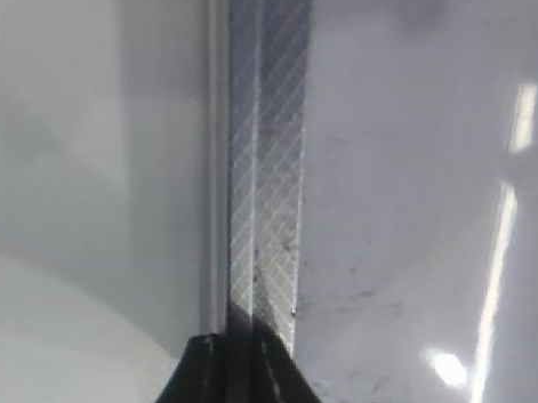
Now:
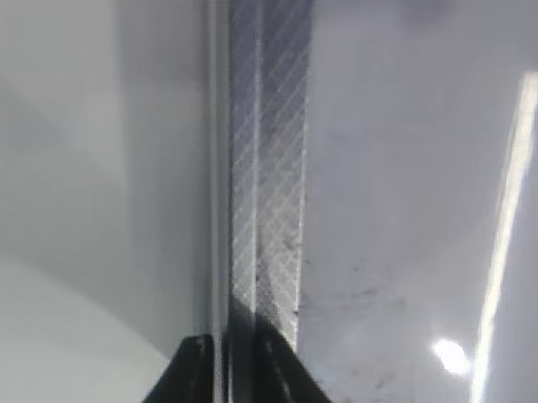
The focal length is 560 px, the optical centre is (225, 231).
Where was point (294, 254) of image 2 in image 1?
[291, 255]
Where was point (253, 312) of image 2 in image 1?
[250, 312]
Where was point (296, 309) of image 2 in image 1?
[293, 311]
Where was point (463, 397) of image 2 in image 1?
[461, 400]
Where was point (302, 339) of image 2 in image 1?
[298, 341]
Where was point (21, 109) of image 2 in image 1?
[23, 110]
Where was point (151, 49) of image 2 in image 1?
[152, 53]
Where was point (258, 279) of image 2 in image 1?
[256, 280]
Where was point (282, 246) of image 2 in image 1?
[280, 247]
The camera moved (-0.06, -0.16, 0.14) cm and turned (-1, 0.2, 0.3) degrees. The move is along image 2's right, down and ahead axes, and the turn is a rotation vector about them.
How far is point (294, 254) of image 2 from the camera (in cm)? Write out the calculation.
Match in image 1: (291, 255)
Lens distortion: small
Without the rotation = (291, 255) rotated by (1, -0.2, -0.3) degrees = (289, 245)
Disparity in y = 245 - 254 = -9 px, too small to triangulate
Estimated depth ≈ 11.3 cm
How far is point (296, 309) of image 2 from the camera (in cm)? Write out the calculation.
Match in image 1: (293, 311)
Lens distortion: small
Without the rotation = (293, 311) rotated by (1, -0.2, -0.3) degrees = (291, 301)
Disparity in y = 301 - 309 = -8 px, too small to triangulate
Estimated depth ≈ 11.8 cm
